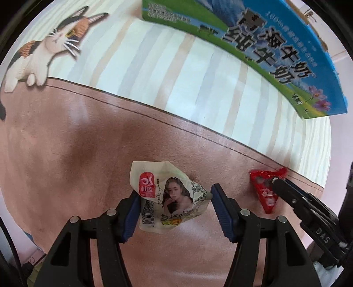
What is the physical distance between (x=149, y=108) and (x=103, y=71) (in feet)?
0.235

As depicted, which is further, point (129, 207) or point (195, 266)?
point (195, 266)

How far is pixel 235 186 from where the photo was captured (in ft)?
0.512

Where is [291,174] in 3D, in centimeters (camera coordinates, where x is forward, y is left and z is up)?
(17.3, -20.3, -4.4)

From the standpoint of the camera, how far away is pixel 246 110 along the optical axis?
0.145m

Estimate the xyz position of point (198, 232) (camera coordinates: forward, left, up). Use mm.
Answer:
(152, -27, -108)

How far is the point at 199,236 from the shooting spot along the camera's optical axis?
6.00 inches

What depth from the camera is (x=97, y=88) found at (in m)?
0.117

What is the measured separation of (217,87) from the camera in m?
0.137

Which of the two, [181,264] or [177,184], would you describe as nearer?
[177,184]

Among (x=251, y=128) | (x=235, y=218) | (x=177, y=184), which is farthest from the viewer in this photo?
(x=251, y=128)

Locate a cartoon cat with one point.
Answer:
(44, 53)

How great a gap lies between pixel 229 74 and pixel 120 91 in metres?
0.127

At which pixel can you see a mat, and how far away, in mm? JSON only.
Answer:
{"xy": [66, 165], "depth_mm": 122}

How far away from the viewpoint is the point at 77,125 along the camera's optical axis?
11.9 cm

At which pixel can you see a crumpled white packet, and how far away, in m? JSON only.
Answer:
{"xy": [170, 198], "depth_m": 0.092}

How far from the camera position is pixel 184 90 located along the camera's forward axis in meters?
0.132

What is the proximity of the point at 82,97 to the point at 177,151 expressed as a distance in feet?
0.401

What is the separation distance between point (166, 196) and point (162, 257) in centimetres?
13.1

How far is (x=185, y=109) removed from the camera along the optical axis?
0.440 ft
